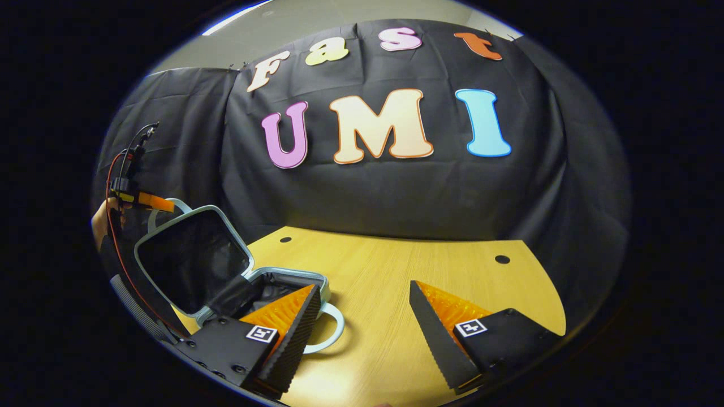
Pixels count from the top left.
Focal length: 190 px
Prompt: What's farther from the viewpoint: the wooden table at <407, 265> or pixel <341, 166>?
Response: pixel <341, 166>

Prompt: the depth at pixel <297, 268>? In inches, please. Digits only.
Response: 20.1

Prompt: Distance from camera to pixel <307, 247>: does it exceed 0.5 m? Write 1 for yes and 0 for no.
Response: 1

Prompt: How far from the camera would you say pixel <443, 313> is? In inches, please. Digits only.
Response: 3.5

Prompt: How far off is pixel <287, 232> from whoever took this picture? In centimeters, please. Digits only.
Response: 78.2

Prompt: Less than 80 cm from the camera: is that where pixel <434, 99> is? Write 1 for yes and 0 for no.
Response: 1

